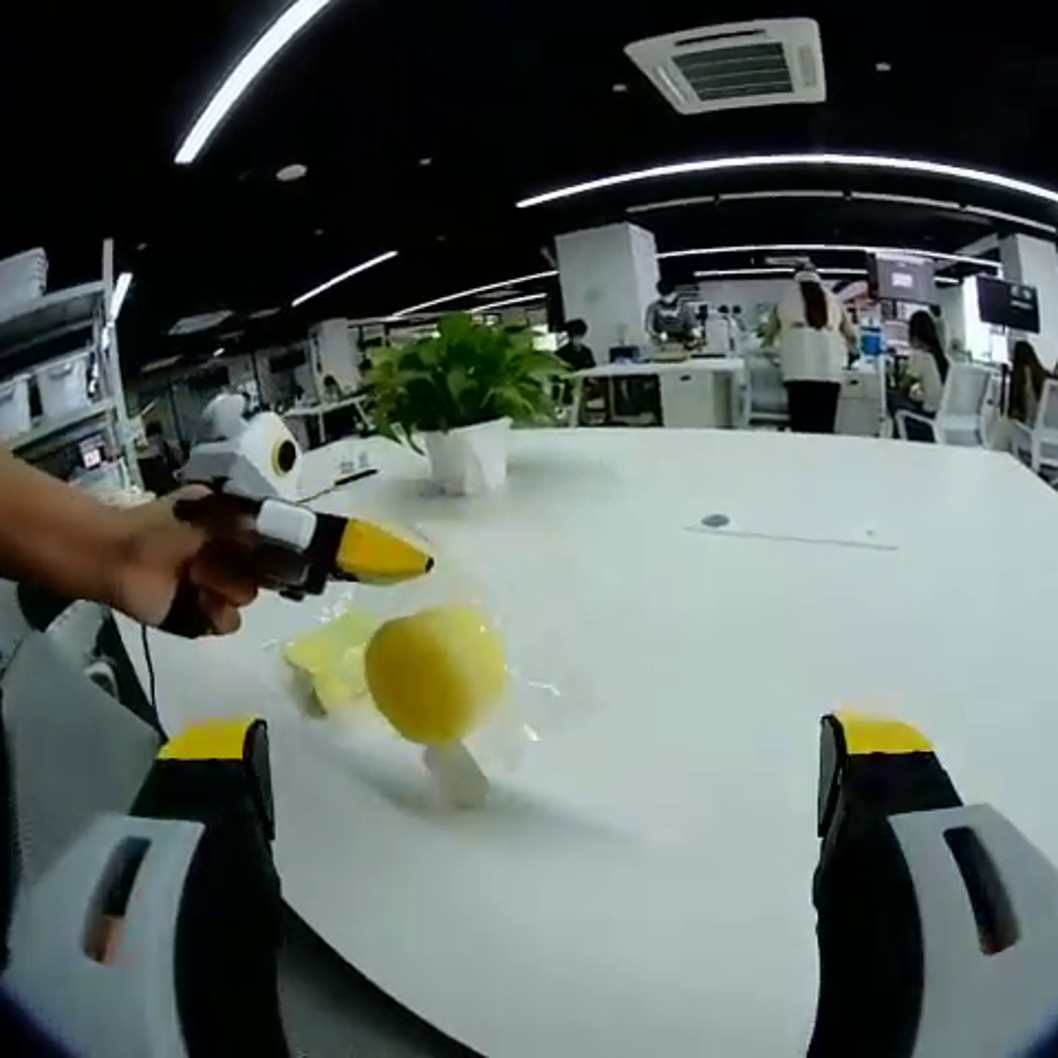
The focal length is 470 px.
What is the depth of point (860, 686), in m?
0.275
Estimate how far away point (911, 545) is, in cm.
43.8
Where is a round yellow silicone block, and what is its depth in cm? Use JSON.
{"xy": [437, 662], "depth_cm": 21.3}
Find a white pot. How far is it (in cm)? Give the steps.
Location: (470, 452)
Opposite edges: (433, 467), (505, 453)
Size in the image = √((505 − 433)² + (467 − 453)²) = 73 px
Real size ≈ 13.1 cm
Distance from the camera = focal length × real size ÷ size in the image = 470 × 13.1 ÷ 73 = 84.3 cm
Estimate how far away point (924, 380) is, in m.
1.854
